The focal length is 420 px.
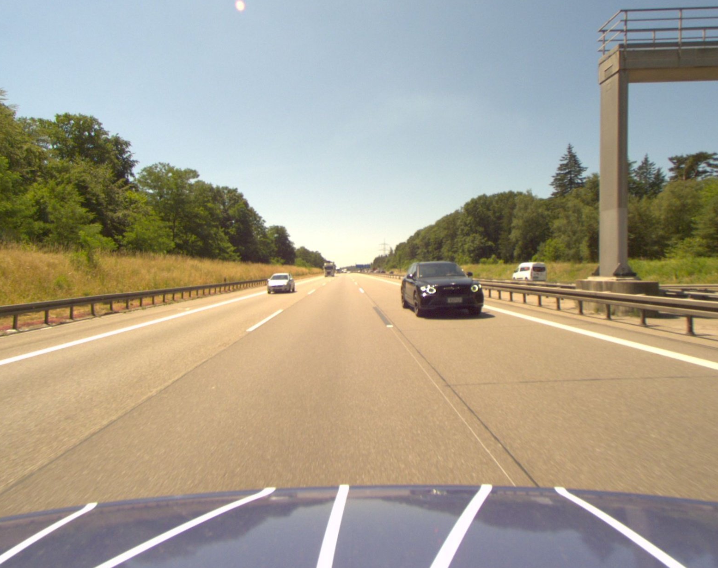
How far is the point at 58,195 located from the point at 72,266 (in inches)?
842

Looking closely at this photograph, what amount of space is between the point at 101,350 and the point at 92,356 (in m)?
0.72

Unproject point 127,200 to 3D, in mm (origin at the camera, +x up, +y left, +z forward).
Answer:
(10764, 30151, 53139)

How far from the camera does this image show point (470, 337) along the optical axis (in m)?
9.71

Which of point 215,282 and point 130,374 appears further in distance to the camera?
point 215,282

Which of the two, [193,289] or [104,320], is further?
[193,289]

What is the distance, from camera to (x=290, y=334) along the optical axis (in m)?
11.0

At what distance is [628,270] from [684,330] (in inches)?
108

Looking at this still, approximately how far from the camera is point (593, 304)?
11.4m

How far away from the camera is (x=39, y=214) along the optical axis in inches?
1361

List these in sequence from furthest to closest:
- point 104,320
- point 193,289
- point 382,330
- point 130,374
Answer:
1. point 193,289
2. point 104,320
3. point 382,330
4. point 130,374

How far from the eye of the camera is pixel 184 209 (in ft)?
189

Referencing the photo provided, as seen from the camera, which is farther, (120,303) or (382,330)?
(120,303)

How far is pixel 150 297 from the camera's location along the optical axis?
69.0ft

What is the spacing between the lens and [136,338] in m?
11.2

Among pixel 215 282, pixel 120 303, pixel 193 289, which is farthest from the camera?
pixel 215 282

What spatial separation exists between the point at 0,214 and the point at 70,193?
48.2 feet

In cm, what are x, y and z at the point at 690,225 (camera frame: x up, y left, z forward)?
(878, -4893, 6433)

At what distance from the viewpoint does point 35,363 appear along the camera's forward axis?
27.1 feet

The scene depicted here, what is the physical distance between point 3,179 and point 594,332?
34434 millimetres

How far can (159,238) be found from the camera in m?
45.2

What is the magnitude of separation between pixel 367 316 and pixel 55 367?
9.03 meters

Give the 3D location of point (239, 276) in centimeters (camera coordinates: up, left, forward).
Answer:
(85, 1343, 4587)
